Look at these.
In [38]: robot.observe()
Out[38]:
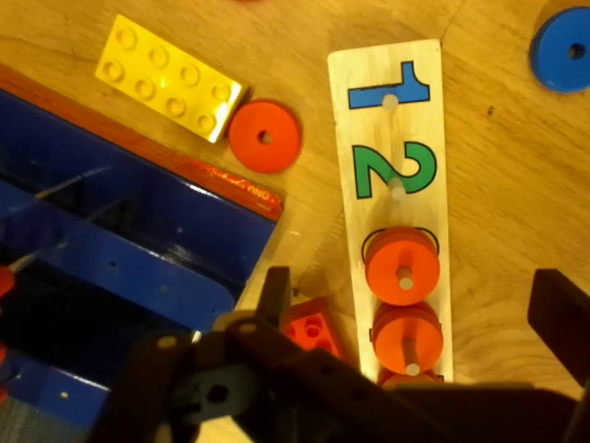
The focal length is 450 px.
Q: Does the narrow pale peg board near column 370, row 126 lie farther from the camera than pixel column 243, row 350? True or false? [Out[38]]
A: true
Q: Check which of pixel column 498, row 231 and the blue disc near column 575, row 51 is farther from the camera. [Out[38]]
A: pixel column 498, row 231
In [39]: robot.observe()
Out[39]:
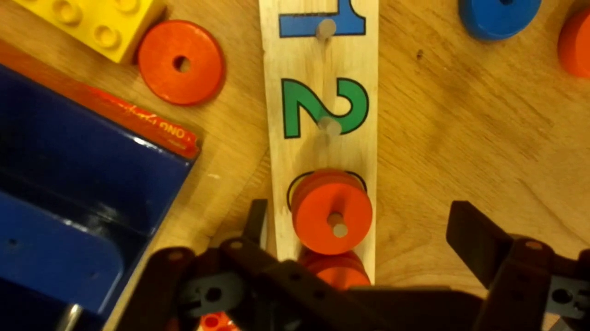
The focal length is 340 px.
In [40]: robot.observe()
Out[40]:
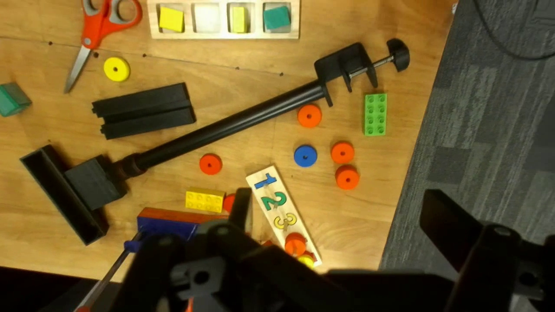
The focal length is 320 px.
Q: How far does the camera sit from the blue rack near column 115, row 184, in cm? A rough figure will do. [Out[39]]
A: 14 centimetres
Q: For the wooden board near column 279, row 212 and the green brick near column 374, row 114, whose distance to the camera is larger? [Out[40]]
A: the wooden board
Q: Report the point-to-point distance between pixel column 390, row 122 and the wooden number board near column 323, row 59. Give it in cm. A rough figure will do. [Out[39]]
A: 5 centimetres
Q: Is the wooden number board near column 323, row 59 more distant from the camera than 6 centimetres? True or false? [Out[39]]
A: true
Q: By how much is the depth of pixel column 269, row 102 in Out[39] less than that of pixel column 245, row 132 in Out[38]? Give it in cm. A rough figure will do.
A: 7 centimetres
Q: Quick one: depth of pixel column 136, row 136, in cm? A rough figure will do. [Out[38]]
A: 24 centimetres
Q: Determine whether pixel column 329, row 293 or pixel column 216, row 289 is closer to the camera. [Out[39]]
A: pixel column 329, row 293
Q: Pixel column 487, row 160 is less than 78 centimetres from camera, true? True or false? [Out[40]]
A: false
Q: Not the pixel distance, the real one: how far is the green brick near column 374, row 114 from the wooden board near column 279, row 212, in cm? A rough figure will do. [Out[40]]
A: 23 centimetres
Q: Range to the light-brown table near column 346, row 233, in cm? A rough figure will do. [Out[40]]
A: 58 centimetres
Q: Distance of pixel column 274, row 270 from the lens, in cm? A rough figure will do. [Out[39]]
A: 9 centimetres
